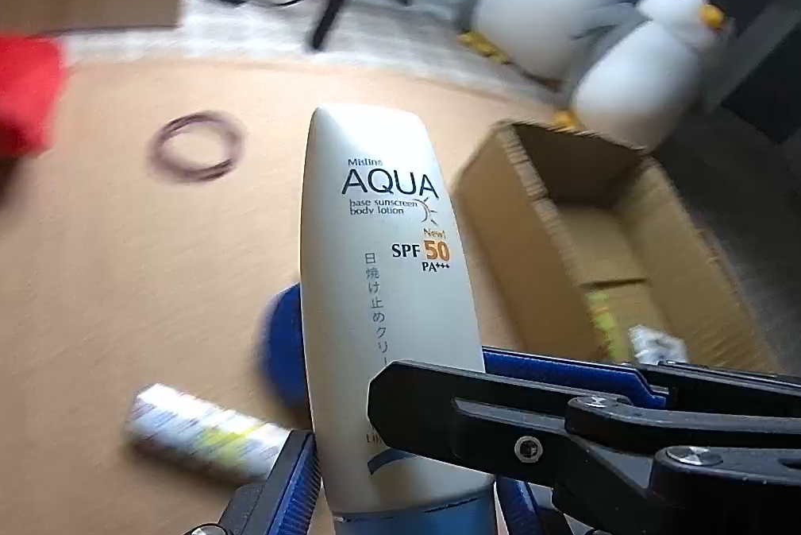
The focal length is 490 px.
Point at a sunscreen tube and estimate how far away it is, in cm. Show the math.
Pixel: (383, 282)
Endpoints: (305, 368), (482, 354)
Size in the image = √((482 − 305)² + (368 − 354)²) = 178 px
Real size ≈ 4.4 cm
Depth = focal length × real size / size in the image = 490 × 4.4 / 178 = 12.1 cm
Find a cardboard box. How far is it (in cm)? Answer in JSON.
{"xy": [597, 242], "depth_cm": 35.5}
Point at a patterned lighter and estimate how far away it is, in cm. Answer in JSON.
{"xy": [208, 433], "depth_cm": 17.5}
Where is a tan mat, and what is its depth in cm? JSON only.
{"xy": [9, 330], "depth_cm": 16.3}
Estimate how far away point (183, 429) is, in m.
0.172
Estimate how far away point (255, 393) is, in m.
0.203
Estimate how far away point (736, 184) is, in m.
0.666
